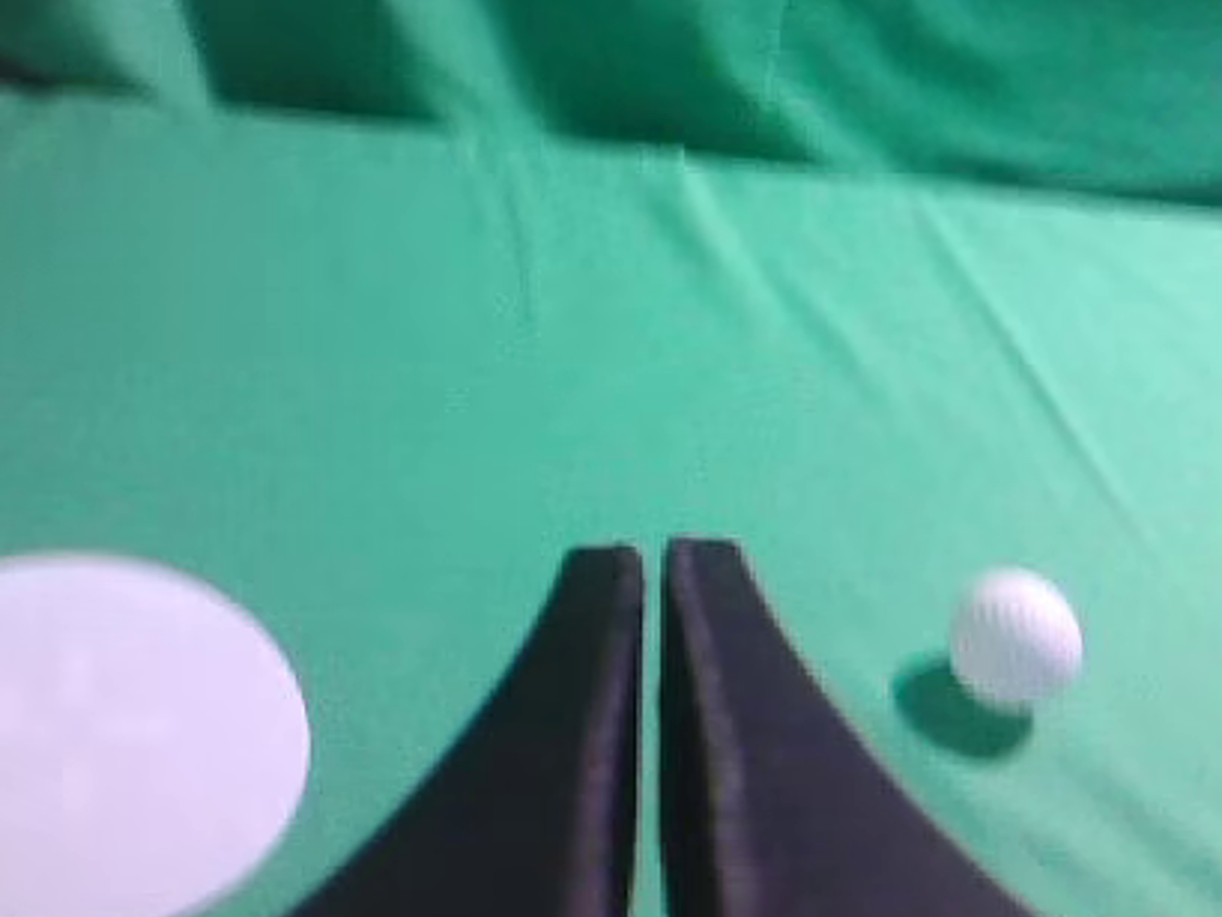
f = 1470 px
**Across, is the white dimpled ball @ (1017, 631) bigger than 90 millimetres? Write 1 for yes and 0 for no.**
0

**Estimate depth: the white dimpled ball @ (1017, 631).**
438 millimetres

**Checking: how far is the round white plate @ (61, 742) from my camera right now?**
375 millimetres

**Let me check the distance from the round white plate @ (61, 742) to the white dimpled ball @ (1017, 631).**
267 millimetres

